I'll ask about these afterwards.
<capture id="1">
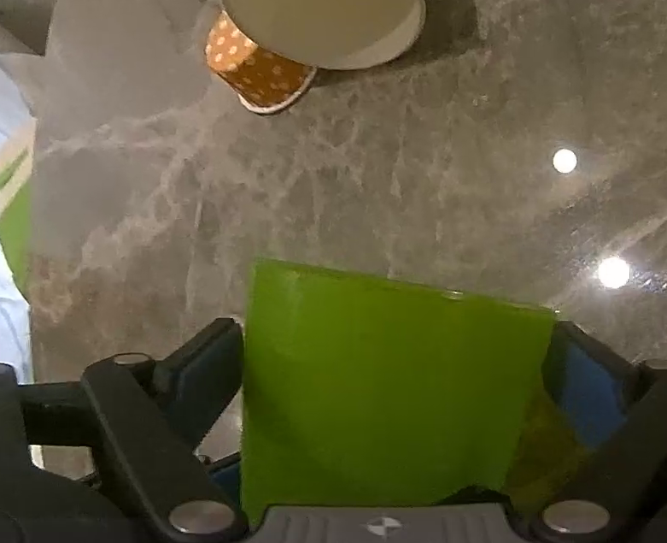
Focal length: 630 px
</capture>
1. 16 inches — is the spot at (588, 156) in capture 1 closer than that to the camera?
Yes
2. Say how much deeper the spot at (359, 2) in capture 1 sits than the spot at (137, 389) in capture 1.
4.2 inches
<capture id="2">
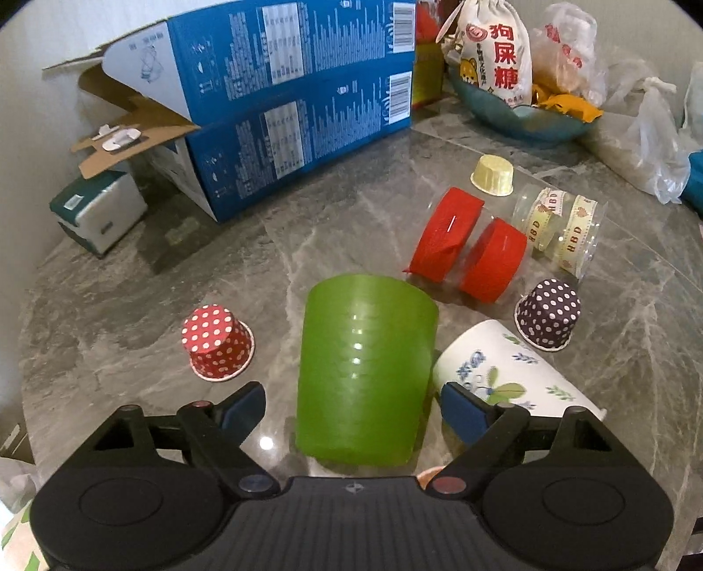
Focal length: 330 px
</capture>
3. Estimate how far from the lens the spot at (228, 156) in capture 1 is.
10.6 inches
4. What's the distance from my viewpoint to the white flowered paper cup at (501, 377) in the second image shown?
5.4 inches
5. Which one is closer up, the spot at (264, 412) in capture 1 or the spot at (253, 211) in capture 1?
The spot at (264, 412) in capture 1
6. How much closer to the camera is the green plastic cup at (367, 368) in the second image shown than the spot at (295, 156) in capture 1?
4.0 inches
